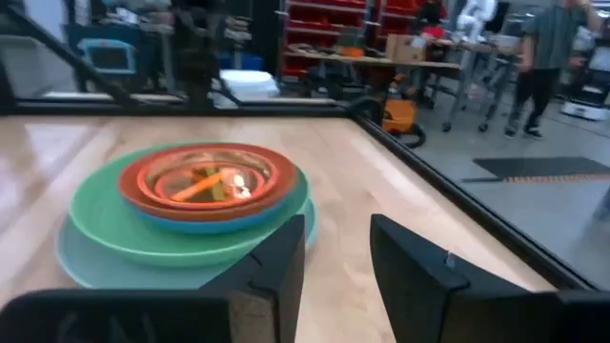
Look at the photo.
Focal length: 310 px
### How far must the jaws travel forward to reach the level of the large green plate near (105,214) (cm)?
18.7 centimetres

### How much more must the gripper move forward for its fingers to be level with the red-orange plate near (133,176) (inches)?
8.7 inches

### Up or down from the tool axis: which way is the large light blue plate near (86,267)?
down

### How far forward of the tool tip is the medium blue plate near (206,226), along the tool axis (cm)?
15.1 centimetres

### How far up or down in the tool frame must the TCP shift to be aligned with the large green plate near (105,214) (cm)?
down by 9.7 centimetres

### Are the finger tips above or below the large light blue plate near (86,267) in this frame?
above

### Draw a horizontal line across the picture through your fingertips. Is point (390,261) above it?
nope

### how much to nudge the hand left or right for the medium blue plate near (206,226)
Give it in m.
left by 0.103 metres

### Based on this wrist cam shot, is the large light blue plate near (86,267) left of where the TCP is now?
yep

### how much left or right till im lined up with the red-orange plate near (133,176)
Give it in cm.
left by 20.3 centimetres

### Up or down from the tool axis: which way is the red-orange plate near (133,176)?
down

